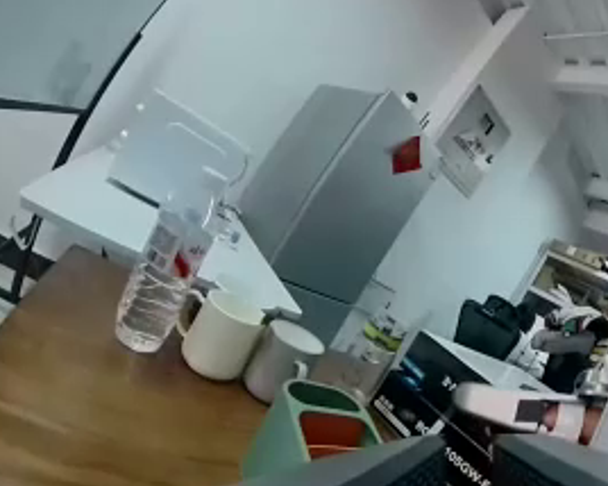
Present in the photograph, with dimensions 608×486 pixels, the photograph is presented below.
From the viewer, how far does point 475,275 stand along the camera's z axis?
2546 mm

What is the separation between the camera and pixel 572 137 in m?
2.59

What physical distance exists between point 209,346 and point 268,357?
7.5 centimetres

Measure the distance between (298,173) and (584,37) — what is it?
2352 mm

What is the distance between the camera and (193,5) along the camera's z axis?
158.3 cm

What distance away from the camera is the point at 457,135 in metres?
2.07

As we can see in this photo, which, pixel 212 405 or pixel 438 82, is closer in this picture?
pixel 212 405

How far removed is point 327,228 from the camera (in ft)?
4.62

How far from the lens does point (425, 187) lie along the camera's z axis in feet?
5.14

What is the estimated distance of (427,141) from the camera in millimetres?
1492

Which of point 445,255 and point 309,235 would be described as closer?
point 309,235

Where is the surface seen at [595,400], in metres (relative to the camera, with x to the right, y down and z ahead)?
(0.203, 0.119, 0.170)

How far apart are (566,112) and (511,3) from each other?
1160mm

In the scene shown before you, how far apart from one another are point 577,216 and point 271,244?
347.3cm

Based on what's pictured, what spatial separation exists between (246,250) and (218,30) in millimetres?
1196

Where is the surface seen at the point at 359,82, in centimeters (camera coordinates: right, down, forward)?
(26.5, -92.2, 192.3)

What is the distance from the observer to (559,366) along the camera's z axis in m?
1.36

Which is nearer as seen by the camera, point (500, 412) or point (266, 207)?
point (500, 412)

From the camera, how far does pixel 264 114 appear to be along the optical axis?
1.82 metres

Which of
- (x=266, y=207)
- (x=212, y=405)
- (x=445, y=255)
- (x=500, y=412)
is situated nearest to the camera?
(x=500, y=412)

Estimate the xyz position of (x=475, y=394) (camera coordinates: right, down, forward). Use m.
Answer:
(0.127, 0.122, 0.231)

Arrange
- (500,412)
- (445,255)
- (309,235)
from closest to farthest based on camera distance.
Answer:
(500,412) < (309,235) < (445,255)

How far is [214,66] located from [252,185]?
1.970ft
